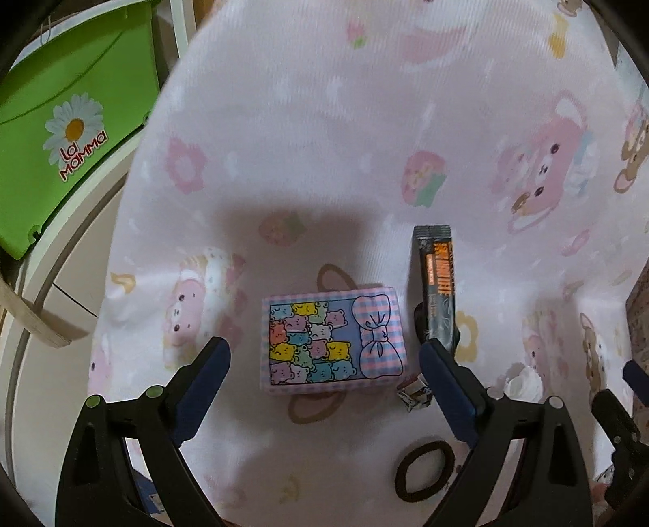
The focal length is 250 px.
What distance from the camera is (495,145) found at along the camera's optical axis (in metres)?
0.090

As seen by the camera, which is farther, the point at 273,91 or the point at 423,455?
the point at 423,455

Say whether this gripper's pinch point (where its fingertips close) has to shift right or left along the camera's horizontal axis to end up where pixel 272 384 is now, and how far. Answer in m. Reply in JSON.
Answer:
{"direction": "left", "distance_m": 0.024}

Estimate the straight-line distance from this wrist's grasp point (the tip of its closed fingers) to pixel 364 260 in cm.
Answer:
5.4

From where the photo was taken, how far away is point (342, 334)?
0.120 m

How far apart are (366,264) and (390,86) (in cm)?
10.5

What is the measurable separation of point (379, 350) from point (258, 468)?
0.097m

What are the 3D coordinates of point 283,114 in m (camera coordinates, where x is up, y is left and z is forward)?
(0.064, 0.016, 0.087)

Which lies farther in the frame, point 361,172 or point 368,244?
point 368,244

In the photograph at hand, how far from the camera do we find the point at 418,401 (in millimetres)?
121

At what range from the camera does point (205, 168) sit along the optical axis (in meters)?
0.096

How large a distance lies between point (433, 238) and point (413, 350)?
0.227 ft

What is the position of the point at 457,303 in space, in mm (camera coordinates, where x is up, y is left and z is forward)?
(-23, -95, 158)

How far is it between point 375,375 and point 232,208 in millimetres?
110

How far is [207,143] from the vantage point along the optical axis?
8.7cm

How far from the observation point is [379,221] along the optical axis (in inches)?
5.45

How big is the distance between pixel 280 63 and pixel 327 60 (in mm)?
18

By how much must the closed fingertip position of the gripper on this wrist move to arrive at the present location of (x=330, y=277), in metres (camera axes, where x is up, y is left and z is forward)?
(0.030, -0.005, 0.029)

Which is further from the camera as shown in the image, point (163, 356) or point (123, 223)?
point (163, 356)

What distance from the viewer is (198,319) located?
0.151 m

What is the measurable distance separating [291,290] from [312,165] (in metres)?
0.082

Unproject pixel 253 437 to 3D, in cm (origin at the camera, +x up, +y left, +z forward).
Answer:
(-9.5, 4.0, 11.4)

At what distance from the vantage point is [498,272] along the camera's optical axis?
151 mm

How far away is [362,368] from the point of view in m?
0.112

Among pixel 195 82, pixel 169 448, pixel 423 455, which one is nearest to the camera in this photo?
pixel 169 448

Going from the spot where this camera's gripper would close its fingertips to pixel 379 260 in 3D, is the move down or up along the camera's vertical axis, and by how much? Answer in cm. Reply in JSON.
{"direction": "up", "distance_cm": 4.1}

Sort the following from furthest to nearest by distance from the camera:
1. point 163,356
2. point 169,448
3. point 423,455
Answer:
point 163,356, point 423,455, point 169,448
